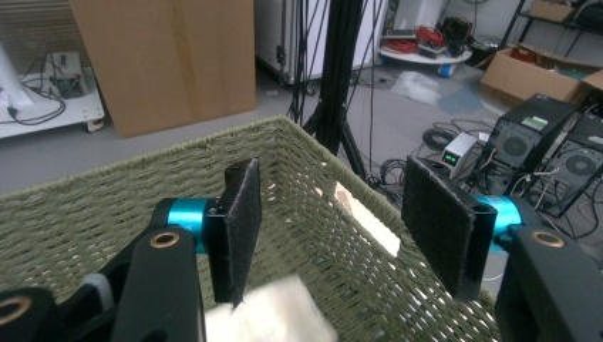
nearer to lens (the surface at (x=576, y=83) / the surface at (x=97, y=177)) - the surface at (x=97, y=177)
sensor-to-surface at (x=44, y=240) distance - 238 mm
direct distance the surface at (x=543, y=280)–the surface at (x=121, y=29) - 1548 mm
